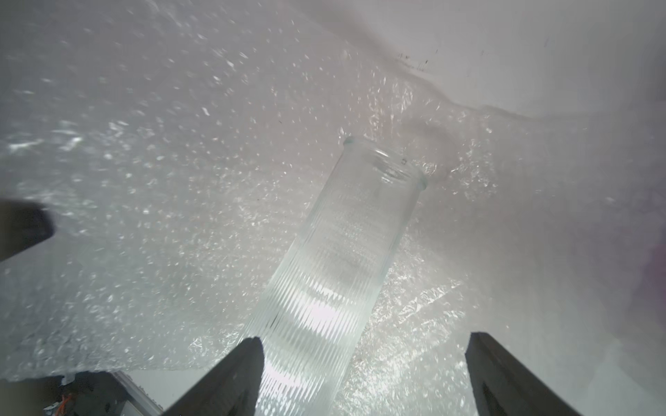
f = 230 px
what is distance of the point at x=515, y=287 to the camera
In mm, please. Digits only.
178
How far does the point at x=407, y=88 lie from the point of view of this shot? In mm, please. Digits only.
201
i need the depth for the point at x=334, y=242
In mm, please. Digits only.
209
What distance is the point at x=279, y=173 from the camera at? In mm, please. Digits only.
219
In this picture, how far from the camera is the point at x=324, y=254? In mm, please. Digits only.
210
